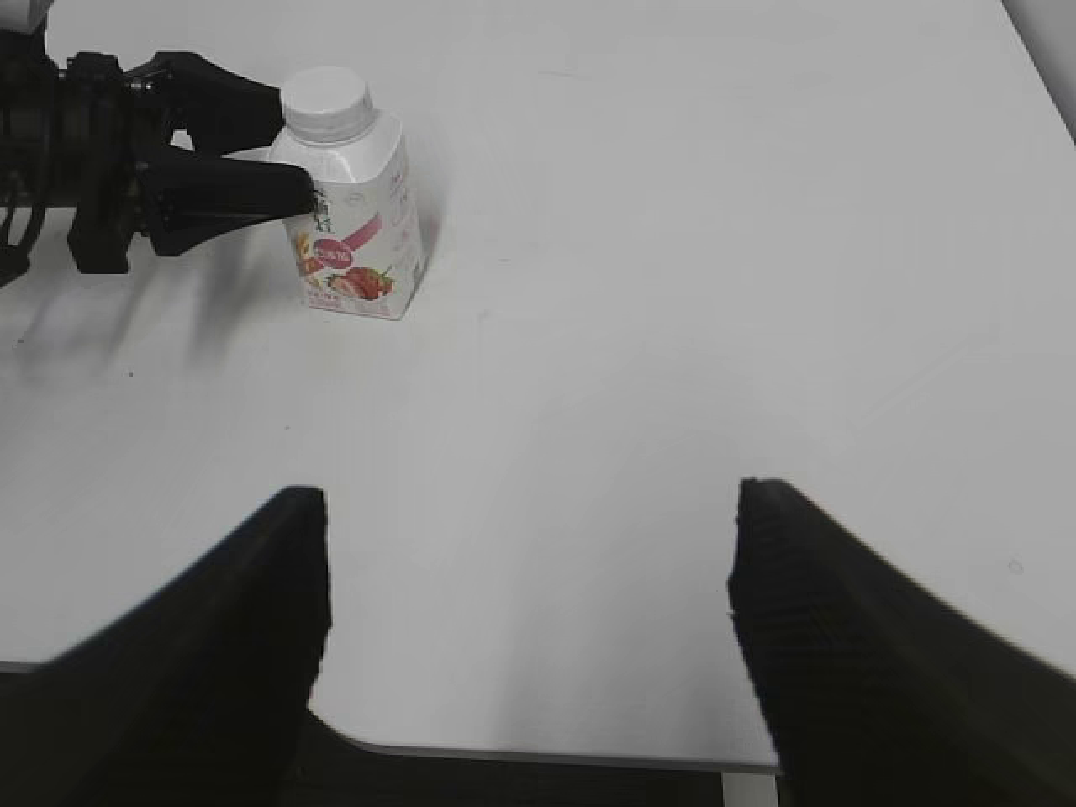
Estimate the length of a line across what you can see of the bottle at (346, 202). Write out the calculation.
Actual size ~ 13.0 cm
Endpoints: (323, 68), (367, 317)
Size in pixels = sqrt((367 - 323)**2 + (317 - 68)**2) = 253 px
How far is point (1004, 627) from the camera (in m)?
0.344
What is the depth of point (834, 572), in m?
0.091
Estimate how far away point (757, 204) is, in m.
0.494
